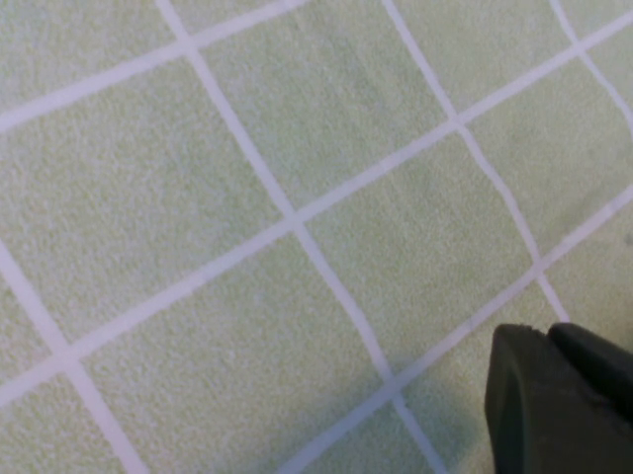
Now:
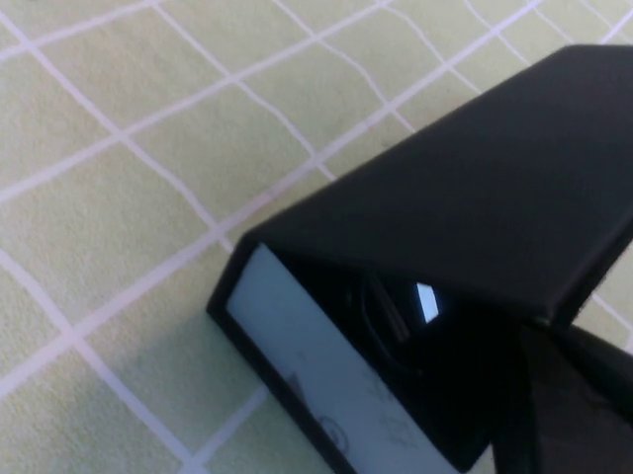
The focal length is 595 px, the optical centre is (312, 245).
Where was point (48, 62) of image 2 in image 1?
[213, 78]
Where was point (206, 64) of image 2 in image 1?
[425, 93]
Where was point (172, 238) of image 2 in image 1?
[336, 404]
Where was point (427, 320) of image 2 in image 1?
out of view
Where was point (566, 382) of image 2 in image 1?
on the gripper
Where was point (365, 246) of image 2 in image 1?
out of view
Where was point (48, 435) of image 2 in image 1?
out of view
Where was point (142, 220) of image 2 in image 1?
[303, 373]
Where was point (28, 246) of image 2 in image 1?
[150, 414]
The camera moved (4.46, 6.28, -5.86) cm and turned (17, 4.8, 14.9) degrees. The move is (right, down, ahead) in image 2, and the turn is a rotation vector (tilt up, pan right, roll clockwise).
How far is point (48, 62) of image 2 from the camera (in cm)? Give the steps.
Same point in image 1: (213, 78)
Lens distortion: small
Corrected for the turn = (213, 78) rotated by (-17, -4.8, -14.9) degrees = (148, 292)
Parallax in y = 292 - 62 = 230 px
Pixels from centre = 292 - 245 = 47 px
Depth = (focal length * move down - pixels from centre * move ahead) / parallax = (595 * 6.28 - 47 * (-5.86)) / 230 = (3736.6 - (-275.42)) / 230 = 4012.02 / 230 = 17.4 cm
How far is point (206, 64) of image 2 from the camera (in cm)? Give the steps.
Same point in image 1: (425, 93)
Lens distortion: small
Corrected for the turn = (425, 93) rotated by (-17, -4.8, -14.9) degrees = (353, 255)
Parallax in y = 255 - 64 = 191 px
Pixels from centre = 255 - 245 = 10 px
Depth = (focal length * move down - pixels from centre * move ahead) / parallax = (595 * 6.28 - 10 * (-5.86)) / 191 = (3736.6 - (-58.6)) / 191 = 3795.2 / 191 = 19.9 cm
